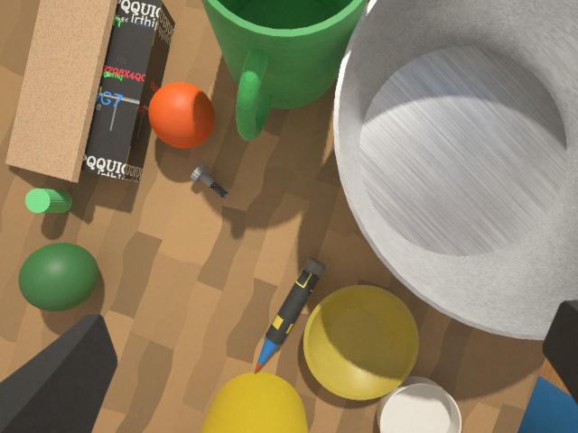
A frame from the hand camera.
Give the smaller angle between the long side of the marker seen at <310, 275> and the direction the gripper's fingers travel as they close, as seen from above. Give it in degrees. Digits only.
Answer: 59
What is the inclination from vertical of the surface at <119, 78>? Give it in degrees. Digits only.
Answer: 90
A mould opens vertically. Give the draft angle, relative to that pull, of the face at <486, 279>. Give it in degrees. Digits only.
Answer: 20
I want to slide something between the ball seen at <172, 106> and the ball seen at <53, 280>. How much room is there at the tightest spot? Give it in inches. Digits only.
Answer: 3.6
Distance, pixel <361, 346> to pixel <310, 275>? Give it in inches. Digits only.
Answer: 2.6
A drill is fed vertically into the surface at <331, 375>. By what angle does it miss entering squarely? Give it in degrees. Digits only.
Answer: 43
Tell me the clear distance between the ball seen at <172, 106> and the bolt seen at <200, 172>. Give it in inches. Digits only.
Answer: 0.5
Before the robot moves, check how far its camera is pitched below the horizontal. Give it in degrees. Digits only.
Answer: 89
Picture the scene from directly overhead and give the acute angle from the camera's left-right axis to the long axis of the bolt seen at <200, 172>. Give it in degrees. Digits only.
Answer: 40
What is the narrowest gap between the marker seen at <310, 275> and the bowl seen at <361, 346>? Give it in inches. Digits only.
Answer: 0.4
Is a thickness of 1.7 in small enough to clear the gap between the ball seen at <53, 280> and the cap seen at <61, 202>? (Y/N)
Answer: N
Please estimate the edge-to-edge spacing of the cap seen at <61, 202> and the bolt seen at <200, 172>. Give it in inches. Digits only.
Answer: 3.5
